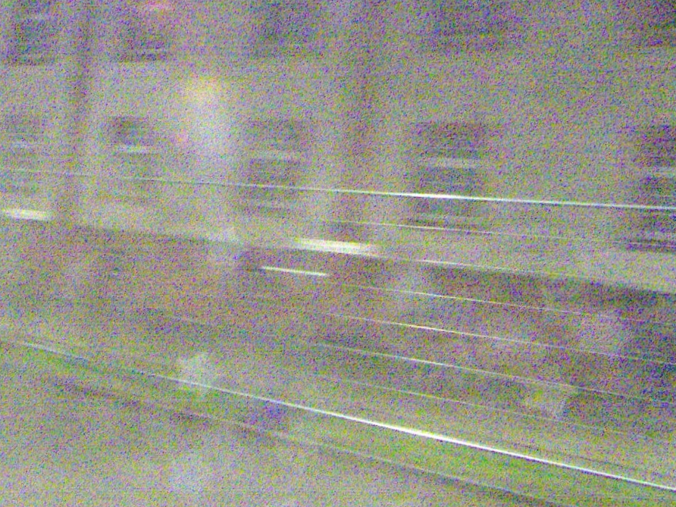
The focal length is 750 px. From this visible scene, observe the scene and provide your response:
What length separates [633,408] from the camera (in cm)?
1094

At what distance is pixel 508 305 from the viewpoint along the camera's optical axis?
1416 cm

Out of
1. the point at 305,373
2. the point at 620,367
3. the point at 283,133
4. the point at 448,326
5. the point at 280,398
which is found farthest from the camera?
the point at 283,133

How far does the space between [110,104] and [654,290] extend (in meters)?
12.2

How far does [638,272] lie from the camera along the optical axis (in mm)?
13533

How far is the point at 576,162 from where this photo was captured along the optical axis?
14008 mm

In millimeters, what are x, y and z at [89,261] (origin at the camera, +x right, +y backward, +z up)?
(-6079, -17677, -181)

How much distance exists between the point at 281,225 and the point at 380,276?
7.91ft

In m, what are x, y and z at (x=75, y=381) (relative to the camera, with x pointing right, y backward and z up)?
(-2.50, -6.82, -1.18)

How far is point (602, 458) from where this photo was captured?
6.70m

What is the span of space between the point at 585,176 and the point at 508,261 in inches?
73.7

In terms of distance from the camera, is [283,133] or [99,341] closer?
[99,341]

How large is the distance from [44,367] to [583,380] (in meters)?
9.68

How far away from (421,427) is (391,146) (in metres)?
9.40

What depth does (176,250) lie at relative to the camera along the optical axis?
1678cm

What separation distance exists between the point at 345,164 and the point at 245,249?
2.76 metres

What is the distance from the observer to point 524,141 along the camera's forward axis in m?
14.4

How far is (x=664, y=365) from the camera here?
13214 millimetres

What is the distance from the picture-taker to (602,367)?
13583mm

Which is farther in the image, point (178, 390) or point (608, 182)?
point (608, 182)

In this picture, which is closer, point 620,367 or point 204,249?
point 620,367

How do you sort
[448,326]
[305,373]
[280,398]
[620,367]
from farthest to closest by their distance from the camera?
[448,326] → [620,367] → [305,373] → [280,398]

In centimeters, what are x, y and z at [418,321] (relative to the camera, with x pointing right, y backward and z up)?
(149, -1486, -127)
